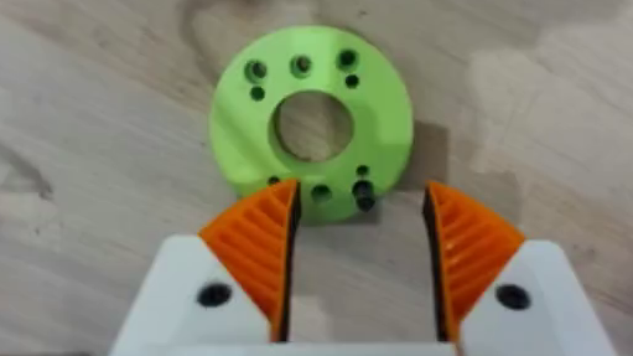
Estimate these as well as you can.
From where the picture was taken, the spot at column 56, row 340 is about 10.0 inches away.
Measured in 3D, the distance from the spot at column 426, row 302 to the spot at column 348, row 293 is 1.7 inches.
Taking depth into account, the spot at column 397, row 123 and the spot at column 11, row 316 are 8.7 inches apart.
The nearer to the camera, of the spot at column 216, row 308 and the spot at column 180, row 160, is the spot at column 216, row 308.
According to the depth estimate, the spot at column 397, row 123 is 7.5 inches from the camera.
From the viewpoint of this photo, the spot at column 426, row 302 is 9.7 inches away.
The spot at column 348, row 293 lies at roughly 9.6 inches from the camera.
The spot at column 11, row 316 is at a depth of 9.8 inches.
